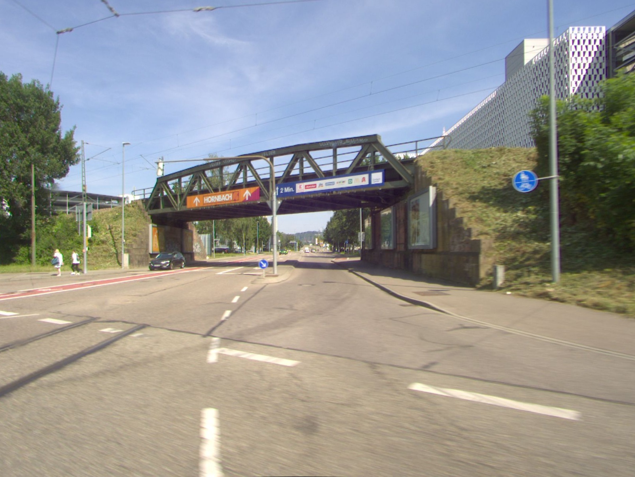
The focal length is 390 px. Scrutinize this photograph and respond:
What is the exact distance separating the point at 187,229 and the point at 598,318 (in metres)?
46.3

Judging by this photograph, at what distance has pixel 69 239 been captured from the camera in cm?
3355

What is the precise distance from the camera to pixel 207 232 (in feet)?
251

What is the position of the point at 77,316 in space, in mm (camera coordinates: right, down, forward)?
(-5630, 1756, 8806)

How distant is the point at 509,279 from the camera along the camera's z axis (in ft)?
41.3

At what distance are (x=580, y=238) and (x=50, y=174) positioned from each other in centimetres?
4030

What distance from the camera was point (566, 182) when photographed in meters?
14.2

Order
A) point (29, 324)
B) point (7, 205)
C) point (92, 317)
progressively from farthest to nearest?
point (7, 205)
point (92, 317)
point (29, 324)

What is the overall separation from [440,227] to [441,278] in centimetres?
219

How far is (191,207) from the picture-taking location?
116 ft

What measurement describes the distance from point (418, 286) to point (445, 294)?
8.16 feet

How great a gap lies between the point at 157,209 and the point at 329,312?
34.1 m

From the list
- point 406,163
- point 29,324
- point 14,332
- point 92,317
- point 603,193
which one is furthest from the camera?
point 406,163

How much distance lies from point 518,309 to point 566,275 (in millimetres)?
3053

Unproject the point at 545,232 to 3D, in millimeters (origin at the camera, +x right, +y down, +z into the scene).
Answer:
(7755, -179, 13724)

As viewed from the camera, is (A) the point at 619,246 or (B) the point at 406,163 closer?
(A) the point at 619,246

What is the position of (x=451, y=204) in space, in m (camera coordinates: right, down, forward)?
(5.64, -1.39, 16.81)

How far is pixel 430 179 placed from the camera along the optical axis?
19373 mm

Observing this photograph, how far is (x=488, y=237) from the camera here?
46.9 feet

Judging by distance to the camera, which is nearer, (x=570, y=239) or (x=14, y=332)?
(x=14, y=332)

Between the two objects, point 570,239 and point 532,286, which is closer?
point 532,286

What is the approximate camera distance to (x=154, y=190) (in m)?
39.1

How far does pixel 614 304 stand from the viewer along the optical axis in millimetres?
9005
